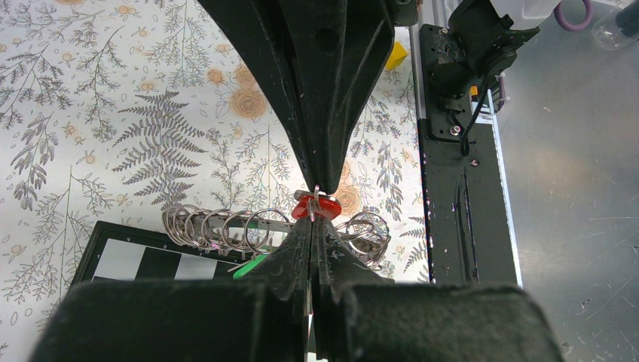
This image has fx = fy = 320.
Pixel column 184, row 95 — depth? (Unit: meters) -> 0.398 meters
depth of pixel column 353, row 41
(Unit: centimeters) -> 12.4 centimeters
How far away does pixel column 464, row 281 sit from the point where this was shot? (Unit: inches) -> 15.9 inches
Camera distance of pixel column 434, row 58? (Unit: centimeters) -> 49.0 centimeters
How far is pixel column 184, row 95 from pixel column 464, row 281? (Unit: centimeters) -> 41.8 centimeters
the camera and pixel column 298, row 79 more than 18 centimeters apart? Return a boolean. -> False
